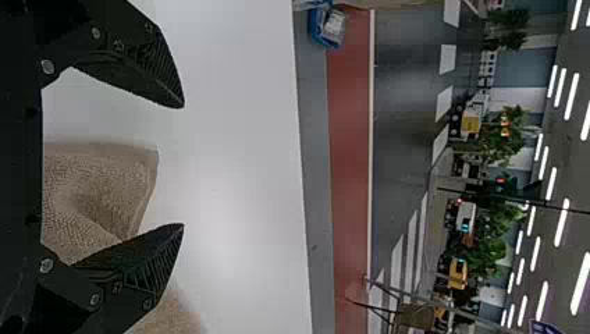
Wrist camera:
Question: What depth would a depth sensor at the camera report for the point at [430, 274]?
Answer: 7.55 m

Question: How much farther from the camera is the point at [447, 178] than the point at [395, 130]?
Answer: 2.52 m

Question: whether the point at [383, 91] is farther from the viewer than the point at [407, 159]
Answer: nope

